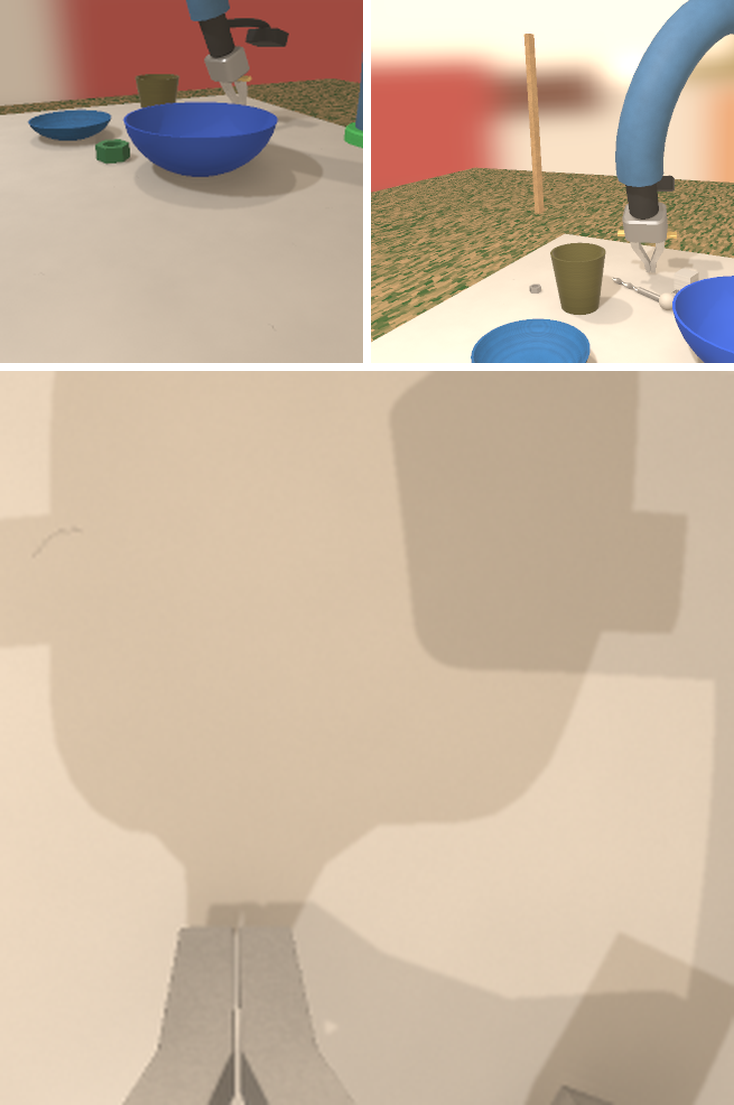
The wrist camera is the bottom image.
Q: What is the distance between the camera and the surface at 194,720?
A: approx. 4.9 in
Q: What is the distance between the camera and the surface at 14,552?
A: approx. 4.6 in
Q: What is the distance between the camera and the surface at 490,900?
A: approx. 5.3 in
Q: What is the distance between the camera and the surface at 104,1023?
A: approx. 5.0 in
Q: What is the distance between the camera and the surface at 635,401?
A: approx. 5.0 in
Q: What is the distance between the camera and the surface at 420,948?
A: approx. 5.2 in
